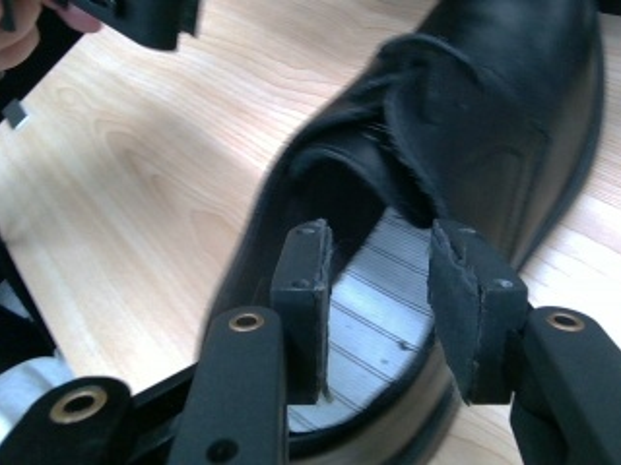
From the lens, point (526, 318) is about 7 cm away.
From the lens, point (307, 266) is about 8 cm away.
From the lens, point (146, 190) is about 32 cm away.
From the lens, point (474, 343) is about 8 cm away.
